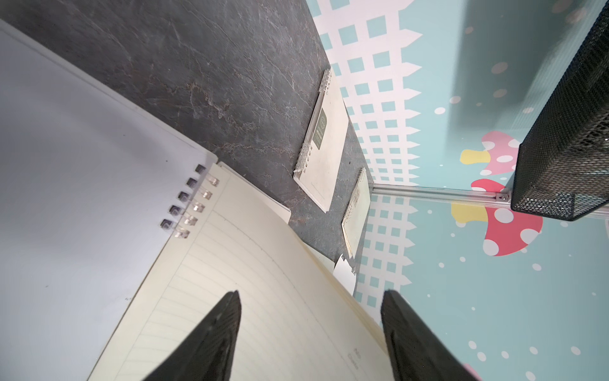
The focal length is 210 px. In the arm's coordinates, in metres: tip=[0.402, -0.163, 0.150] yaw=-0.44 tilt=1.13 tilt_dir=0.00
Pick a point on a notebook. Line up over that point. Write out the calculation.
Notebook: at (316, 172)
Where the gripper would land: (146, 251)
Offset right in the picture ≈ 0.249 m
Offset up in the picture ≈ 0.050 m
Picture right, in the arm's axes = (cos(yaw), sin(yaw)) = (cos(-0.44), sin(-0.44)) = (0.905, -0.426)
Picture up, in the arm's axes = (-sin(yaw), cos(yaw)) = (0.426, 0.905)
Move = offset right · picture right + offset up · picture up = 0.249 · (0.905, -0.426) + 0.050 · (0.426, 0.905) = (0.247, -0.061) m
Goal = tip + move = (0.402, -0.163) + (0.247, -0.061) = (0.649, -0.224) m
Distance to move = √(0.247² + (-0.061)²) = 0.254 m
Lined up before the move (within 0.02 m)? 0.254 ≥ 0.02, so no
